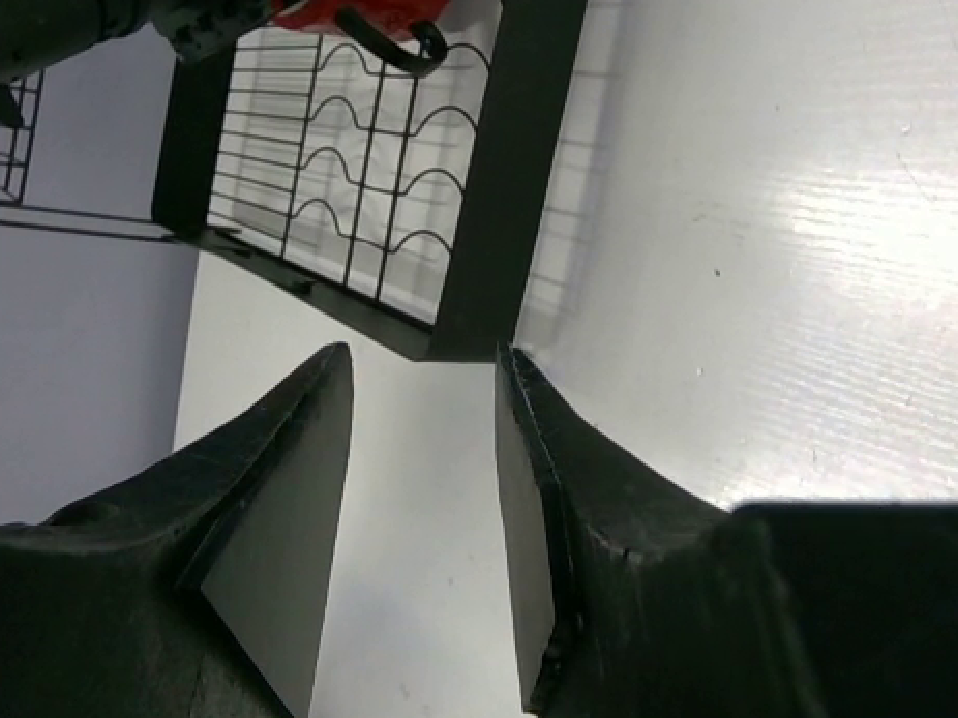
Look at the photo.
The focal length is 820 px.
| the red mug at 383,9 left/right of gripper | Left. |
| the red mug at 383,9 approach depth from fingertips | 30.1 centimetres. |
